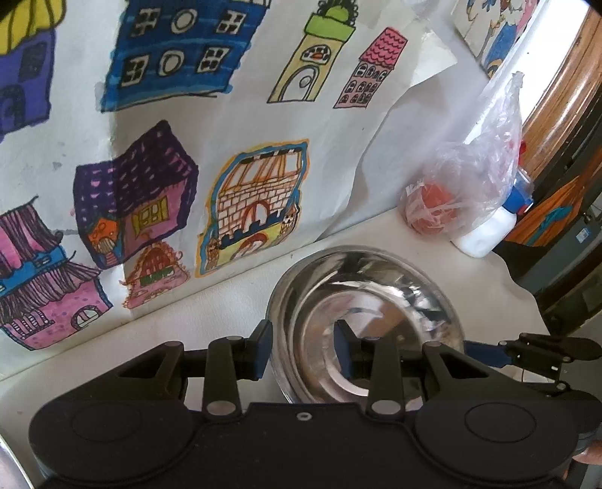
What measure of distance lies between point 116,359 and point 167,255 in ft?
0.264

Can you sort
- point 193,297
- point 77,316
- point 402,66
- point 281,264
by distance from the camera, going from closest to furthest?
point 77,316 → point 402,66 → point 193,297 → point 281,264

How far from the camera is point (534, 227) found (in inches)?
27.55

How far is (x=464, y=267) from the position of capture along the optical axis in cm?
35.8

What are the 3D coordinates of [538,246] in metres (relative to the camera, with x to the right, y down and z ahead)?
(1.003, -0.055, 0.888)

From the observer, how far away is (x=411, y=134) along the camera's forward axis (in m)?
0.243

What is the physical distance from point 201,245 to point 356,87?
0.132 m

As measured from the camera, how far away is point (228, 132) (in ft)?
0.376

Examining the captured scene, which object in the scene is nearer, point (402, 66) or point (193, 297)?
point (402, 66)

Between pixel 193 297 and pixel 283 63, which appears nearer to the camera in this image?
pixel 283 63

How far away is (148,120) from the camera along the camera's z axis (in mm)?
81

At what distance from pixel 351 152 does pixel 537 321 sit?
448 mm

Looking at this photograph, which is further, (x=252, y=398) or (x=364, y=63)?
(x=252, y=398)

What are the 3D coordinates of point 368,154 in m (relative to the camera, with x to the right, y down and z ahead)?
(0.056, -0.089, 0.226)

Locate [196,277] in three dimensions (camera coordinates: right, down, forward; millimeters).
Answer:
(-71, 12, 179)

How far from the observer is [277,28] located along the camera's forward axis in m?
0.082

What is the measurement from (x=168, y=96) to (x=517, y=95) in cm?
37.5

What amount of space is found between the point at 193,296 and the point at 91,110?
152mm

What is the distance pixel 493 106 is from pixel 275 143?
1.023 ft

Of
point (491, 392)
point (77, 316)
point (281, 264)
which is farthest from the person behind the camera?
point (281, 264)

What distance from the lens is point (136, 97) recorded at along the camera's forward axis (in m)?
0.069

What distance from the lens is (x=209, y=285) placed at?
7.73 inches

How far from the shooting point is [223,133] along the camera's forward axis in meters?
0.113
